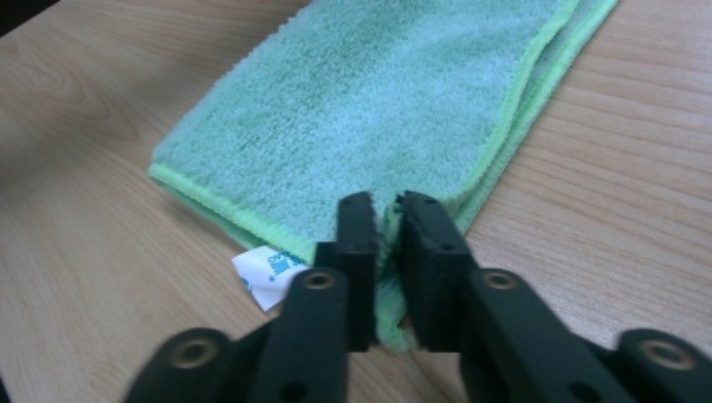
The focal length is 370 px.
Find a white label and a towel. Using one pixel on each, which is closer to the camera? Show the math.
White label: pixel (267, 276), depth ≈ 10.4 cm
Towel: pixel (378, 93), depth ≈ 15.7 cm
Comparison: 10.4 < 15.7
Answer: white label
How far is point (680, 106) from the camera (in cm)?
12.5
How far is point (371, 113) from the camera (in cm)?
14.9
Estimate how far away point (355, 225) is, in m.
0.084
